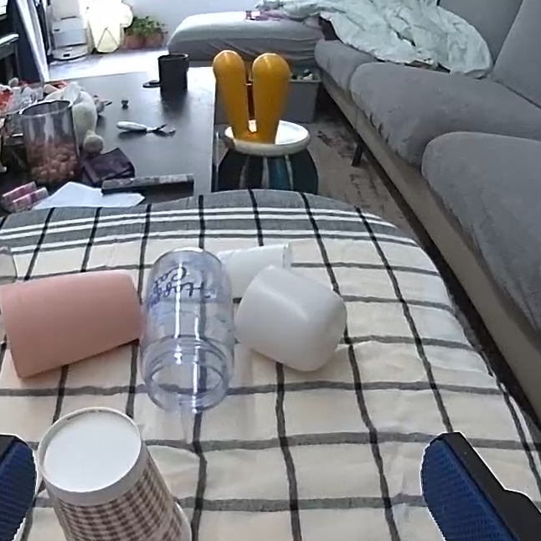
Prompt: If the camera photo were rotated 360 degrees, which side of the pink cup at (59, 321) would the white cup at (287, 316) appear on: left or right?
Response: Right

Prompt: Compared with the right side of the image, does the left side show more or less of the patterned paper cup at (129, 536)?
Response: More

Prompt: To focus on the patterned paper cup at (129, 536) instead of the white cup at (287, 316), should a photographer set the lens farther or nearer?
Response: Nearer

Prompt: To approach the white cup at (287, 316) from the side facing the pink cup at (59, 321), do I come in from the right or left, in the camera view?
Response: Left

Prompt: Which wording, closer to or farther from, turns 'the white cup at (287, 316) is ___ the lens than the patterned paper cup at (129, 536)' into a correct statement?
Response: Farther from

